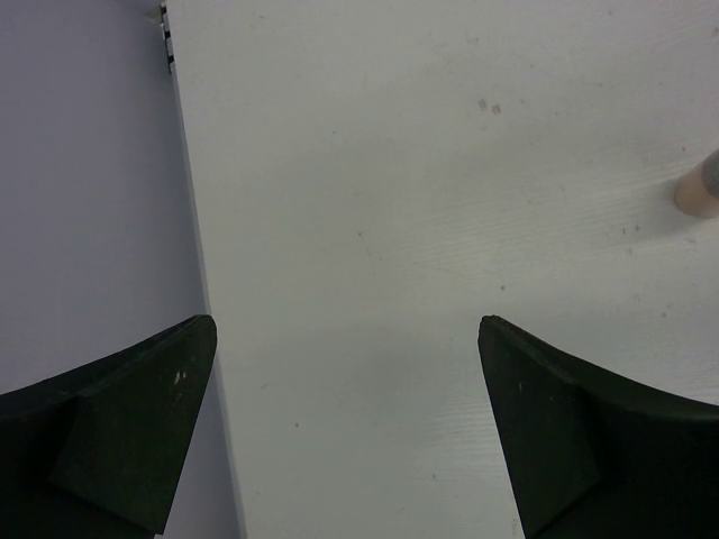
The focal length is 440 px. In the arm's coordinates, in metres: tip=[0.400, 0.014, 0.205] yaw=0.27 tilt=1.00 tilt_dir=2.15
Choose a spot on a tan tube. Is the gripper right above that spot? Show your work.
Tan tube: pixel (698, 188)
Going straight down, the gripper lands at: (472, 305)
Offset right in the picture ≈ 0.132 m
Offset up in the picture ≈ 0.064 m
Picture right, in the arm's axes = (cos(yaw), sin(yaw)) = (cos(0.27), sin(0.27)) = (0.964, 0.267)
Picture up, in the arm's axes = (-sin(yaw), cos(yaw)) = (-0.267, 0.964)
Move = offset right · picture right + offset up · picture up = 0.132 · (0.964, 0.267) + 0.064 · (-0.267, 0.964) = (0.110, 0.097) m
Target = tip + move = (0.400, 0.014) + (0.110, 0.097) = (0.510, 0.111) m
Distance to move = √(0.110² + 0.097²) = 0.147 m
Lined up (within 0.02 m)? 0.147 ≥ 0.02, so no
